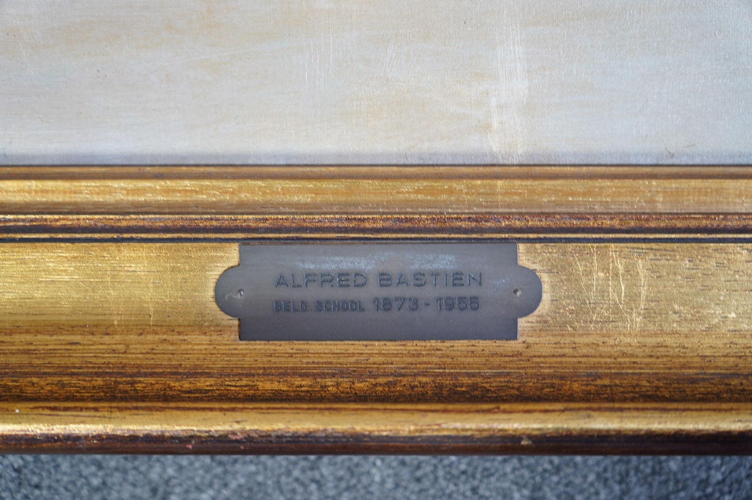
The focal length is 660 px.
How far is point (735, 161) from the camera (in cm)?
17.5
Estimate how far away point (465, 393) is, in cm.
17.2
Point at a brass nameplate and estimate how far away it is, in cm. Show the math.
Pixel: (379, 291)
Edge pixels: (214, 293), (541, 291)
Span in pixels = √((541 − 214)² + (293 − 291)²) = 327 px
True span ≈ 8.5 cm
Depth = focal length × true span / span in pixels = 660 × 8.5 / 327 = 17.2 cm
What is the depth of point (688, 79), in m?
0.174
